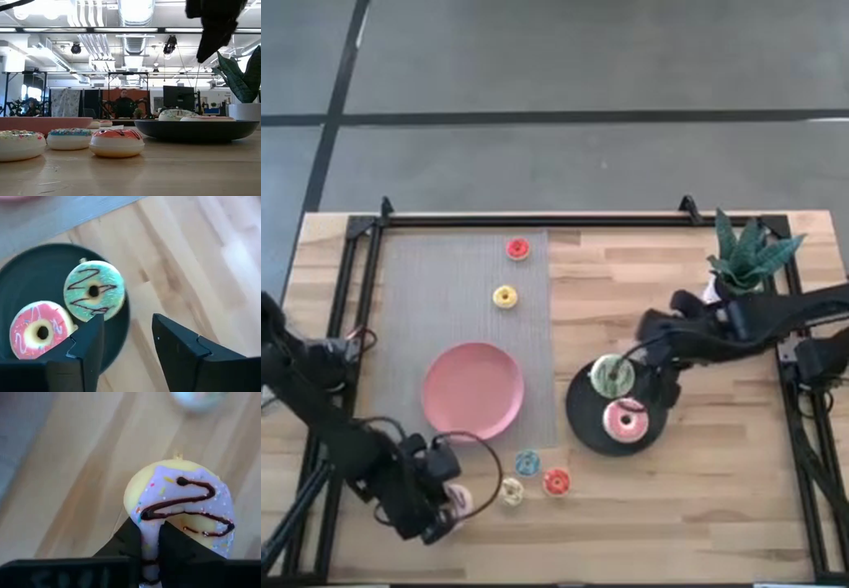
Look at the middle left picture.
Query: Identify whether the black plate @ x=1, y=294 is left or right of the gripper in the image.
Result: left
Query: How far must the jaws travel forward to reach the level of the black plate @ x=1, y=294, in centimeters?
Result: 14.1
